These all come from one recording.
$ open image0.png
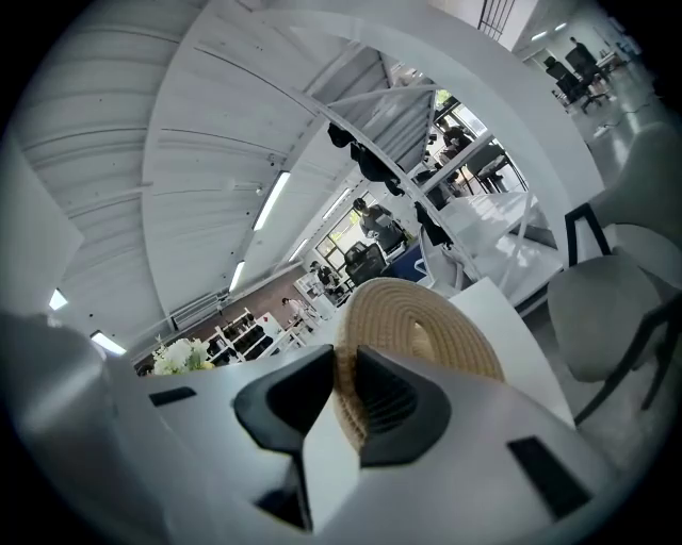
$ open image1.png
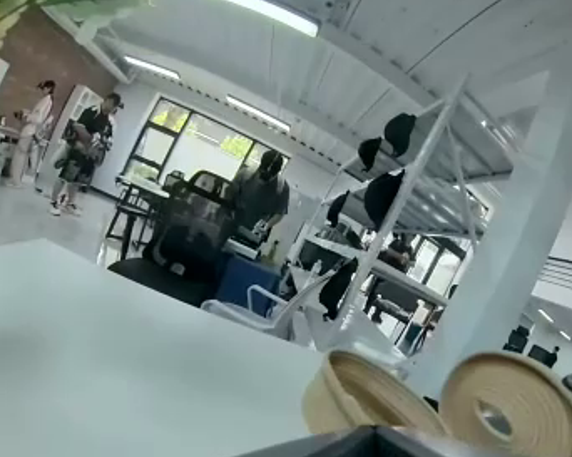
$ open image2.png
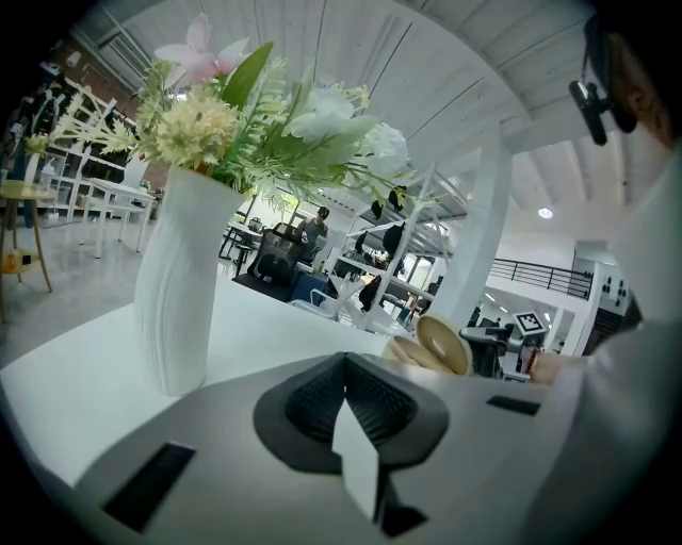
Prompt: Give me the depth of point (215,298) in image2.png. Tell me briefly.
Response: Point (215,298) in image2.png sits 35 centimetres from the camera.

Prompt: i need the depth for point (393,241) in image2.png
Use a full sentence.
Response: The photo places point (393,241) in image2.png at a depth of 107 centimetres.

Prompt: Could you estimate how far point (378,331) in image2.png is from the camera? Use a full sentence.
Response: Judging by eye, point (378,331) in image2.png is 116 centimetres from the camera.

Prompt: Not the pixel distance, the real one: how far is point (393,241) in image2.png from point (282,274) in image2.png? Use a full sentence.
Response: Measured point to point, point (393,241) in image2.png and point (282,274) in image2.png are 121 centimetres apart.

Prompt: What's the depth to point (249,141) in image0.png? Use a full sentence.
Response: Judging by eye, point (249,141) in image0.png is 144 centimetres from the camera.

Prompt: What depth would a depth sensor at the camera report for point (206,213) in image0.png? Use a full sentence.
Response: The range from the camera to point (206,213) in image0.png is 181 centimetres.

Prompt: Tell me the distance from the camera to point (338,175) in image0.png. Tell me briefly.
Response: Point (338,175) in image0.png sits 375 centimetres from the camera.

